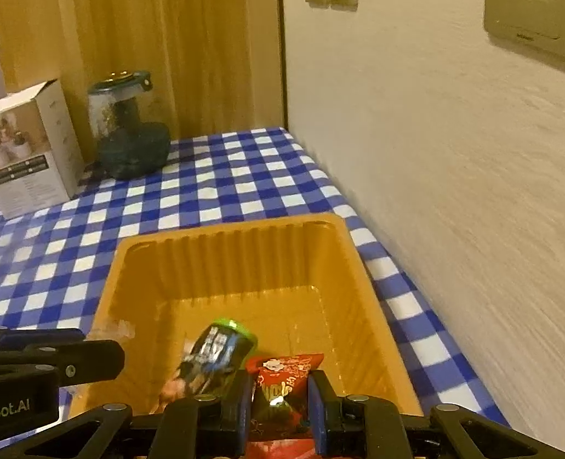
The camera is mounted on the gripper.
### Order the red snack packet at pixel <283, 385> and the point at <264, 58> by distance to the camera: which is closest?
red snack packet at pixel <283, 385>

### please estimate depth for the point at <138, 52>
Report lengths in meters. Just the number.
0.633

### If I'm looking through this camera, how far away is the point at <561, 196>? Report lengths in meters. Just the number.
0.196

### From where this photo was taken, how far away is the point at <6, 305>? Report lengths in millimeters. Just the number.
399

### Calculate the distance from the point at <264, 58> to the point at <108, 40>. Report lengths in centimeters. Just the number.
27.9

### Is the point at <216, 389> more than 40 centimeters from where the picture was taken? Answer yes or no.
no

